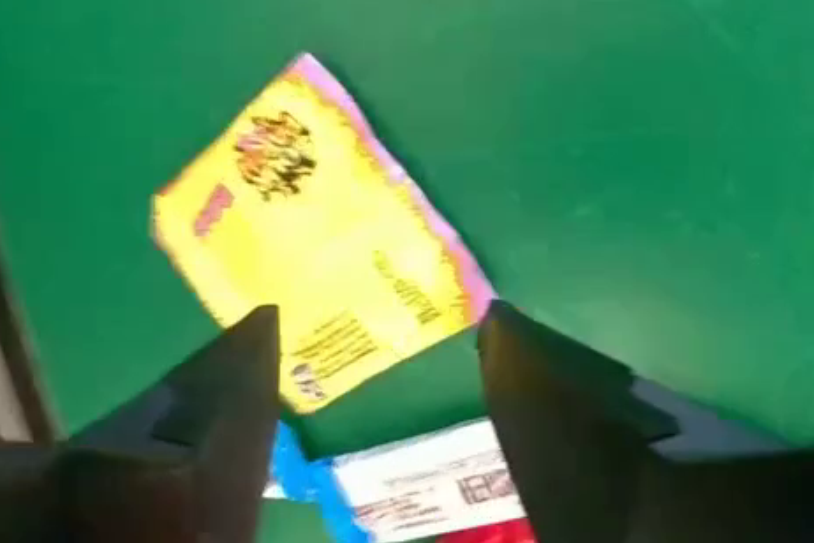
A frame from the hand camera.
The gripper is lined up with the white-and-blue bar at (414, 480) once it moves one centimetre right and seven centimetres down.
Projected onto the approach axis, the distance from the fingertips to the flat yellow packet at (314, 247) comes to five centimetres.
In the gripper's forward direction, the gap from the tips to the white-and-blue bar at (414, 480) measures three centimetres.
